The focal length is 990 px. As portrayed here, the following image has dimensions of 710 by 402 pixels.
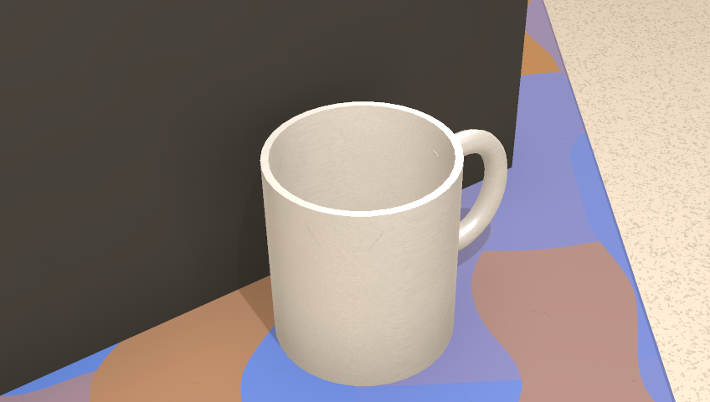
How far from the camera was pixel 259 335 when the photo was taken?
1.369 ft

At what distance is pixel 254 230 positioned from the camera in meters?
0.43

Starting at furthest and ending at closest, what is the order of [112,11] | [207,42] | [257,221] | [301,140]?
[257,221] → [301,140] → [207,42] → [112,11]

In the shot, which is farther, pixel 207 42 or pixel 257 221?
pixel 257 221

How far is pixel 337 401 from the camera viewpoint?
38.7cm

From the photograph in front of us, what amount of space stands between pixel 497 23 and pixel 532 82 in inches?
5.34

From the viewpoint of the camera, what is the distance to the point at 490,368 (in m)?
0.40

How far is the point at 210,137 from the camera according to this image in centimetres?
38.9

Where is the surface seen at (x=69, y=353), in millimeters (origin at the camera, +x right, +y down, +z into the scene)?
(-116, 62, 402)

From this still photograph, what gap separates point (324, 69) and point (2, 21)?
0.439ft

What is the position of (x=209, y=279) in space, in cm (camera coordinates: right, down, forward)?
(-6.3, 3.4, 42.7)

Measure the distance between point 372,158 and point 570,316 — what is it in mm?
109

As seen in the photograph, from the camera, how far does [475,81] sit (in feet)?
1.52

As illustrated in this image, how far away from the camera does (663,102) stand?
1.89m

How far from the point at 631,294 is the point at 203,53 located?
0.21 metres

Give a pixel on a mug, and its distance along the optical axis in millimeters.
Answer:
[375, 263], 355 millimeters

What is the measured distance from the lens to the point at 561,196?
0.49 meters

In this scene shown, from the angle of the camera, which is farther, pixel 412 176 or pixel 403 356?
pixel 412 176
